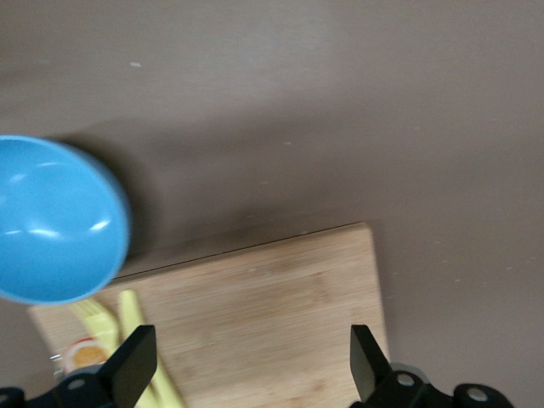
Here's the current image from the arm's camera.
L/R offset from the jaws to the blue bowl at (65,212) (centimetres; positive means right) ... -17.0
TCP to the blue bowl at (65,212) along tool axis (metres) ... 0.121
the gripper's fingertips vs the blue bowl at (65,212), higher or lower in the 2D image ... lower
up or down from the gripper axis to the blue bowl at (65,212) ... up
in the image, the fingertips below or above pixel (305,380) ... above
